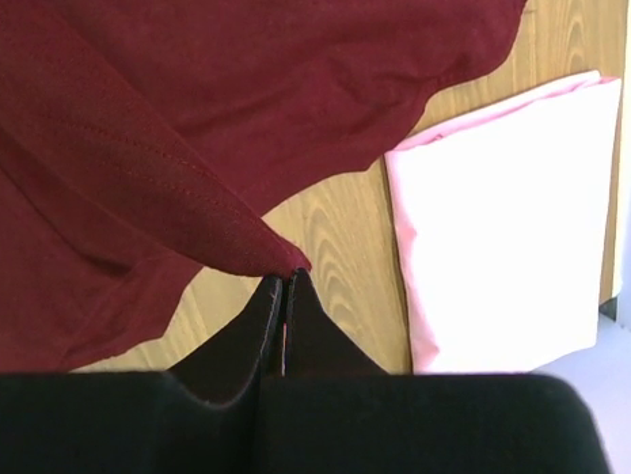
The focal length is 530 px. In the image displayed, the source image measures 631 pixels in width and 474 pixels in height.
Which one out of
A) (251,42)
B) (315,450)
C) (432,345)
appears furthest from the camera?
(432,345)

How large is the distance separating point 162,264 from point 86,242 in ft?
0.136

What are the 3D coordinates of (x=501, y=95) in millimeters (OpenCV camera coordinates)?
(131, -99, 371)

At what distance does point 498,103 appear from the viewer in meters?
0.365

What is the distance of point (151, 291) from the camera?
28.7 cm

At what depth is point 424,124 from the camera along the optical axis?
1.135 feet

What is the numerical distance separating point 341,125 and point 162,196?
0.527 feet

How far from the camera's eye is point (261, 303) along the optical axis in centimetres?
11.6

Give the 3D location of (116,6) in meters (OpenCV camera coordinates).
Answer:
(-0.091, -0.105, 0.234)

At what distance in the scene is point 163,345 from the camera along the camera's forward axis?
0.311 meters

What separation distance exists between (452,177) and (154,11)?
0.210 meters

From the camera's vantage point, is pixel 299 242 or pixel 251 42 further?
pixel 299 242

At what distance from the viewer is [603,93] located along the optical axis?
38.4cm

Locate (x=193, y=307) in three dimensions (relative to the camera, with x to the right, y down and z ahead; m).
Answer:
(-0.071, 0.041, 0.312)

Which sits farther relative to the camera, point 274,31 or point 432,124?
point 432,124

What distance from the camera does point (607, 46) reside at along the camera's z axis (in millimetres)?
407

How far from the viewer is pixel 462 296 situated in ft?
1.287

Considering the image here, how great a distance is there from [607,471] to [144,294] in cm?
27.6

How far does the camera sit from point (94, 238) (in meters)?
0.265

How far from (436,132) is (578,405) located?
1.078 feet

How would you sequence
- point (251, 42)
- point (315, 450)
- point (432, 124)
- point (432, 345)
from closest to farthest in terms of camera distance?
point (315, 450), point (251, 42), point (432, 124), point (432, 345)

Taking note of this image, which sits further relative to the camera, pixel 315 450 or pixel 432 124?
pixel 432 124

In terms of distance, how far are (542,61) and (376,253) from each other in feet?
0.604
